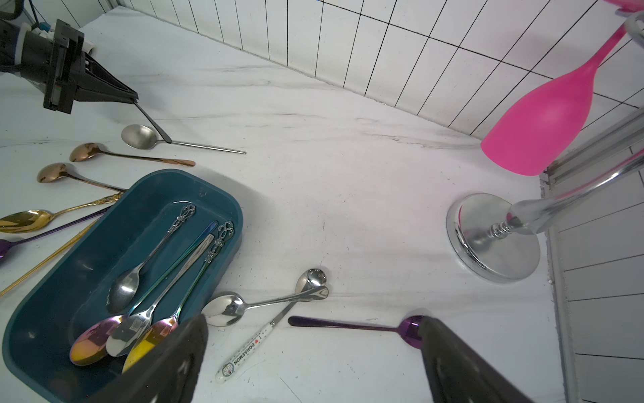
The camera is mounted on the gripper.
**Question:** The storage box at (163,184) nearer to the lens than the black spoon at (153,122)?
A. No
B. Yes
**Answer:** B. Yes

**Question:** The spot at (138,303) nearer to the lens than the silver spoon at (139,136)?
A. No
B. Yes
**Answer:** B. Yes

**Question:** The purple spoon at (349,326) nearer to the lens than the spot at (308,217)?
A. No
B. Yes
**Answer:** B. Yes

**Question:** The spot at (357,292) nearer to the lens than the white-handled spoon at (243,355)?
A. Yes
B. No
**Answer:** B. No

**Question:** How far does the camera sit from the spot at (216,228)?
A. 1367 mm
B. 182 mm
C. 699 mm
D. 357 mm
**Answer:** D. 357 mm

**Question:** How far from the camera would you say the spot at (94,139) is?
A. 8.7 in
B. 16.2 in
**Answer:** B. 16.2 in

